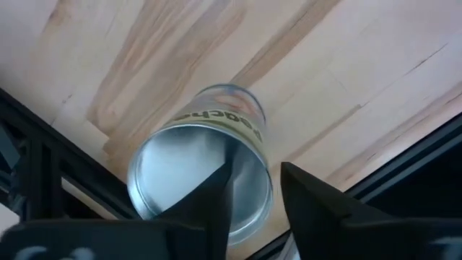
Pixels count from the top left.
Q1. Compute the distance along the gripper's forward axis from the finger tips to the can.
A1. 1 cm

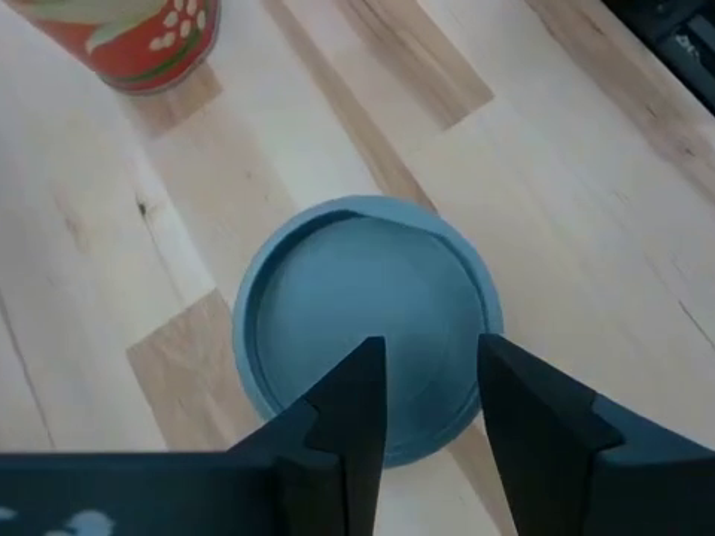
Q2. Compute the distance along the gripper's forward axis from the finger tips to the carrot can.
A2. 10 cm

